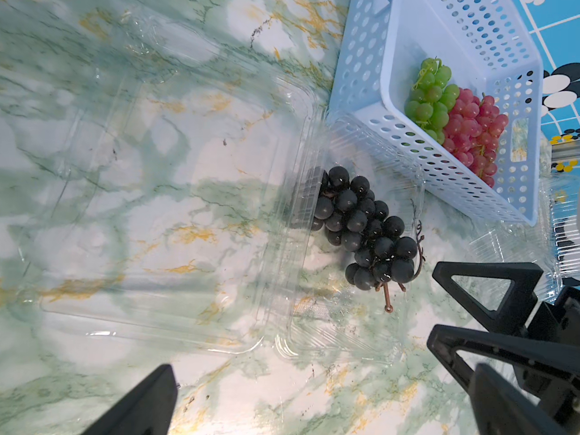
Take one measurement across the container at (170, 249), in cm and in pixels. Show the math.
Physical size ≈ 22.0 cm
Edge pixels: (186, 349), (294, 80)
Size in pixels = sqrt((294 - 186)^2 + (349 - 80)^2) = 290 px
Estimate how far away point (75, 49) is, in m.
0.18
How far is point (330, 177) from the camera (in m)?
0.27
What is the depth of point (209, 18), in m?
0.23
